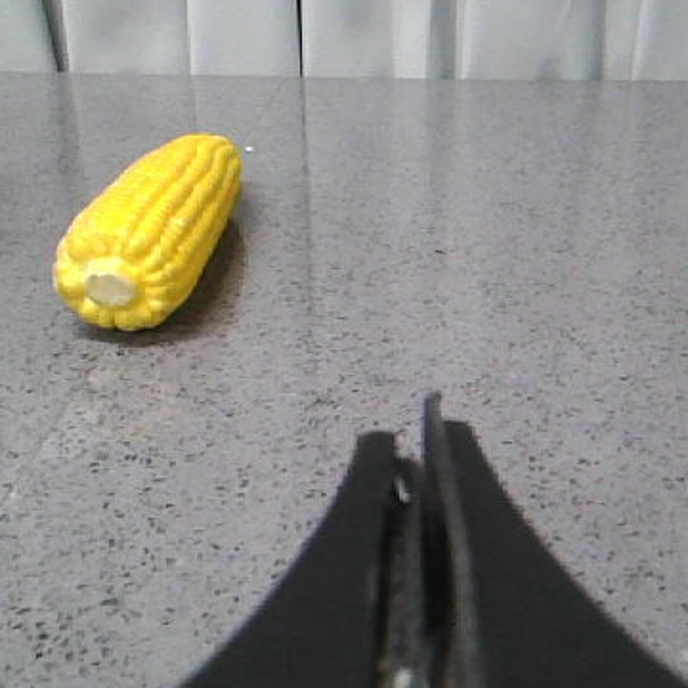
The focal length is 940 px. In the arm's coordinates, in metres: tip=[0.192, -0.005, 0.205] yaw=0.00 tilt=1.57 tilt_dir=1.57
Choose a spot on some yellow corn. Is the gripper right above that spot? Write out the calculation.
Yellow corn: at (134, 249)
Going straight down, the gripper lands: below the image
Gap right in the image ≈ -0.101 m
Gap up in the image ≈ 0.218 m
Image right, in the arm's axes = (cos(yaw), sin(yaw)) = (cos(0.00), sin(0.00)) = (1.000, 0.000)
Image up, in the arm's axes = (-sin(yaw), cos(yaw)) = (0.000, 1.000)
Move = gap right * image right + gap up * image up = -0.101 * (1.000, 0.000) + 0.218 * (0.000, 1.000) = (-0.101, 0.218) m
Goal = tip + move = (0.192, -0.005) + (-0.101, 0.218) = (0.091, 0.213) m
Length of the move = sqrt((-0.101)^2 + 0.218^2) = 0.240 m
Lined up (within 0.02 m)? 0.240 >= 0.02, so no
